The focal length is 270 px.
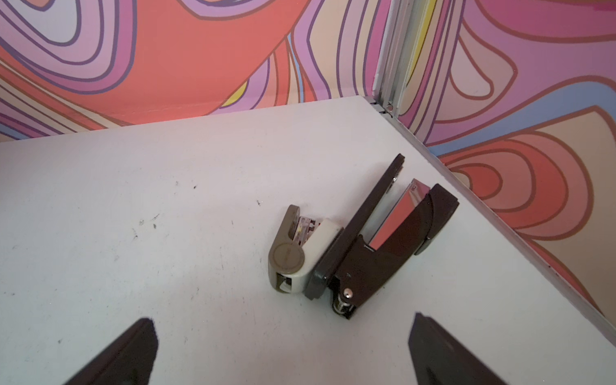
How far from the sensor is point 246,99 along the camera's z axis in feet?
1.428

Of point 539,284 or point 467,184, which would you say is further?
point 467,184

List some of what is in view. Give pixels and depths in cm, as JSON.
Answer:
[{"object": "small beige stapler", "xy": [299, 253], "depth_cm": 20.0}, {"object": "black stapler", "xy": [383, 238], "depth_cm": 22.6}]

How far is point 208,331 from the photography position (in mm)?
184

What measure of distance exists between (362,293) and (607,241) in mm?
219

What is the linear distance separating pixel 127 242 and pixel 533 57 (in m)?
0.405

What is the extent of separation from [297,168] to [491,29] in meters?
0.255

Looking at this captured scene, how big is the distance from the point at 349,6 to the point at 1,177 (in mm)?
472

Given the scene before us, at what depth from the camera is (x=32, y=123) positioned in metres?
0.356

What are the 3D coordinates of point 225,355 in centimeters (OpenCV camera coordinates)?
(-5.3, 9.6, 17.5)

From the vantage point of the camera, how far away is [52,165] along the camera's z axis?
28.3cm

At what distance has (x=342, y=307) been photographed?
0.191 metres

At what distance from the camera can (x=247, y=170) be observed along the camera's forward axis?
11.98 inches

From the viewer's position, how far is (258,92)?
43.4cm

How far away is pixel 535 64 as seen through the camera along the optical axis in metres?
0.269

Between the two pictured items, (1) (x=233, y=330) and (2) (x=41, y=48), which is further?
(2) (x=41, y=48)

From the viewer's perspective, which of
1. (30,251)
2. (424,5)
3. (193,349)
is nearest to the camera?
(193,349)

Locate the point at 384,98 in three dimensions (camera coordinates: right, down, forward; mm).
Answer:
(137, -160, 501)
